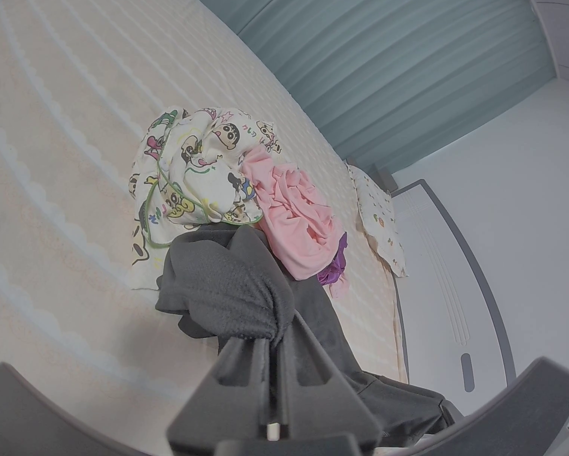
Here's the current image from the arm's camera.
Question: Am I right that pixel <170, 184> is closer to the camera than pixel <285, 128>, or not? Answer yes or no.
Answer: yes

Question: If I'm looking through this camera, how far away is pixel <95, 239>?
Answer: ~13.4 centimetres

Question: How much larger is the depth of pixel <373, 148> than that of pixel <350, 77>?
Answer: ~37.1 centimetres

Question: Which is the more distant of pixel <110, 89> and pixel <371, 173>?
Answer: pixel <371, 173>

Question: Based on this photo, what's the distance between pixel <373, 148> and pixel <110, 89>?
Answer: ~176.4 centimetres

